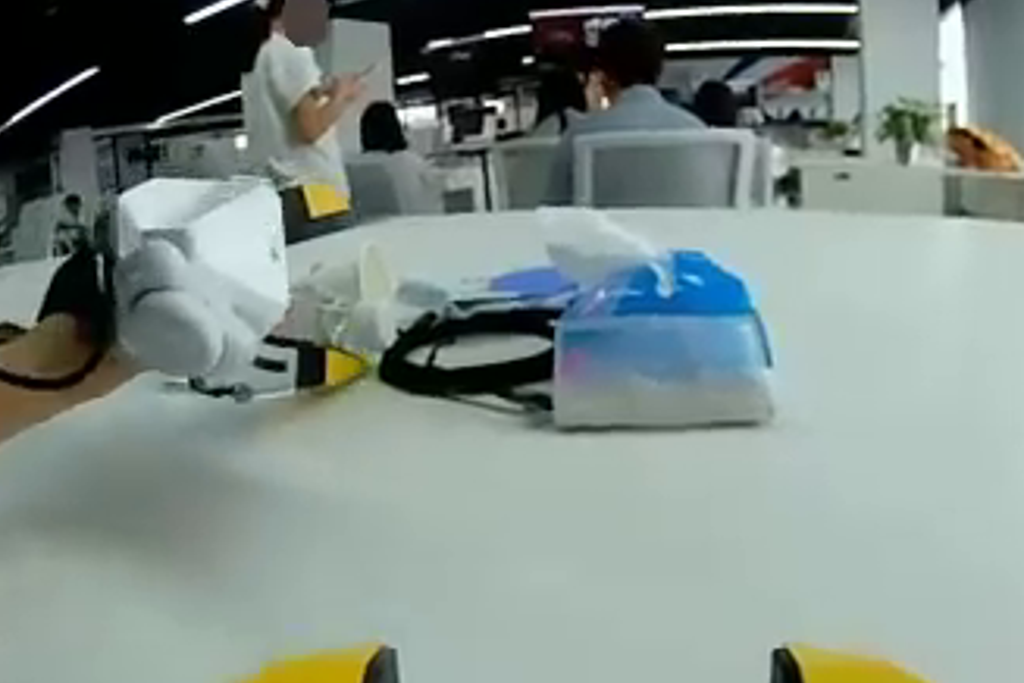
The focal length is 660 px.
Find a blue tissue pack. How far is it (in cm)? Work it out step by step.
Position in the image: (668, 339)
Edges: (560, 341), (766, 337)
Apparent size = √((766 - 560)² + (341 - 337)²) = 206 px
Actual size ≈ 9.6 cm
Distance = focal length × actual size / apparent size = 660 × 9.6 / 206 = 30.8 cm
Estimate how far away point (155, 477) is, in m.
0.283
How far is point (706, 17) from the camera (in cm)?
534.2
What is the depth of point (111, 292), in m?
0.211
